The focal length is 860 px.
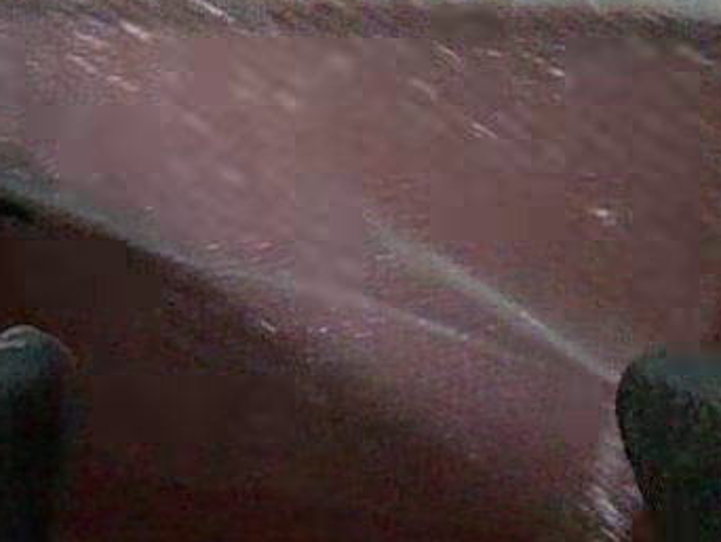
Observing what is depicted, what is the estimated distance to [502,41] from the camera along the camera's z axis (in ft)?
1.206

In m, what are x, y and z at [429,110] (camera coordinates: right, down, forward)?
(0.031, -0.075, 0.410)

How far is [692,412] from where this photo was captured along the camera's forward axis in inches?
3.47

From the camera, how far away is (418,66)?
39.0 centimetres

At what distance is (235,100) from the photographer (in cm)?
43.5

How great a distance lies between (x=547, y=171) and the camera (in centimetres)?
41.6

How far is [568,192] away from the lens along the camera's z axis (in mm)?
421

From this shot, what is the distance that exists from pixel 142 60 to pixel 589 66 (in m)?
0.215

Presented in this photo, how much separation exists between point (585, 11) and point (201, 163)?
0.220 metres

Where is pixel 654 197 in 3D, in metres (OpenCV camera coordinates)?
(0.136, -0.034, 0.409)

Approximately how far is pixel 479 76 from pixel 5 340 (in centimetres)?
32.2

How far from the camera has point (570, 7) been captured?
35.1cm

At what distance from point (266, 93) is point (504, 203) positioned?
0.433 ft

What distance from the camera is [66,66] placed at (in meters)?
0.440

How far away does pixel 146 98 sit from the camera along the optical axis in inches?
17.61

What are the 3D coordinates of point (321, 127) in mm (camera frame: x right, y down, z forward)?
(-21, -72, 434)

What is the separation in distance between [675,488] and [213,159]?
404 millimetres
